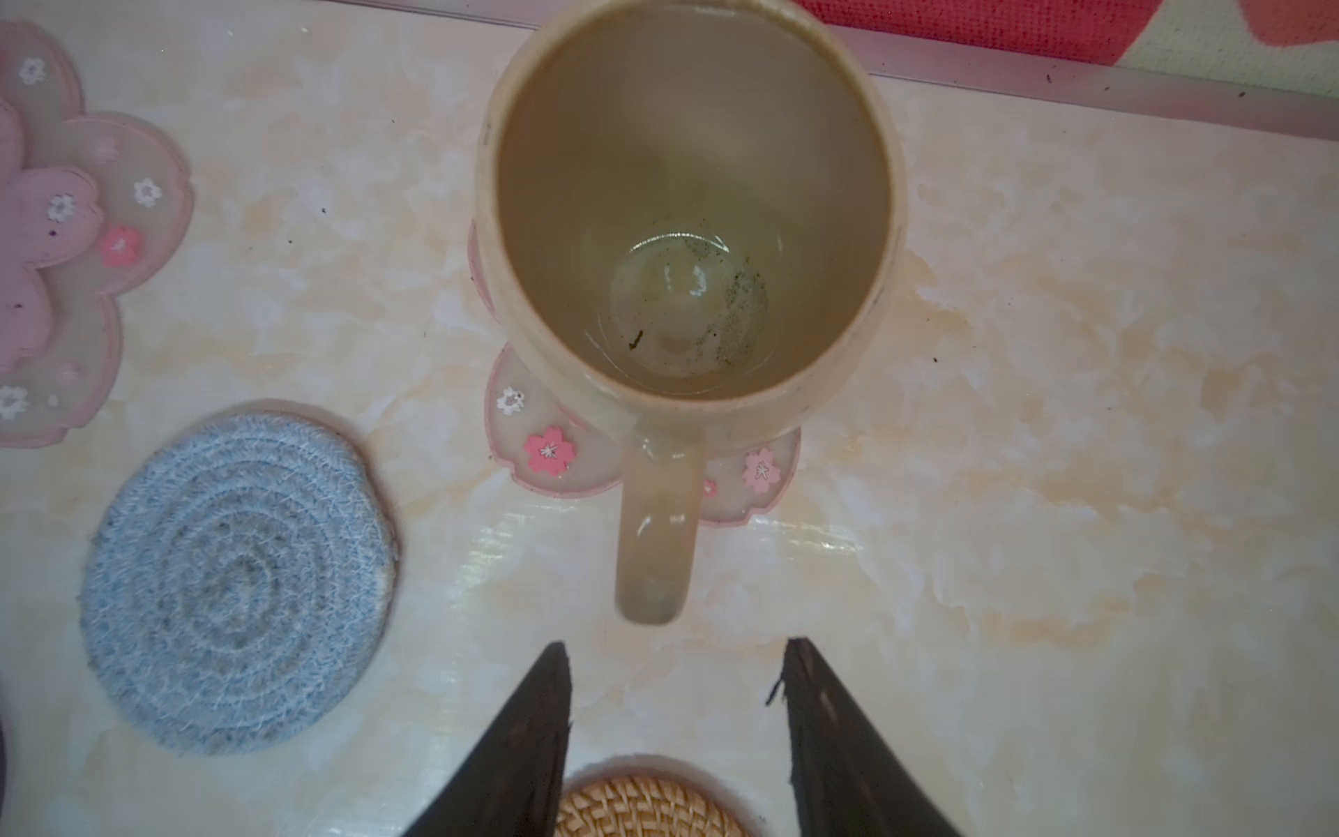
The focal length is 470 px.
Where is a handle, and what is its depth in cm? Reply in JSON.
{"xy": [662, 460], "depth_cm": 9.8}
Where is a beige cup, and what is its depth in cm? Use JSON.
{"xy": [736, 306], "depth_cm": 17.7}
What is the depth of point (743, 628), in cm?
17.3
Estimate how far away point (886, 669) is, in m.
0.174
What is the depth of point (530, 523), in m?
0.174
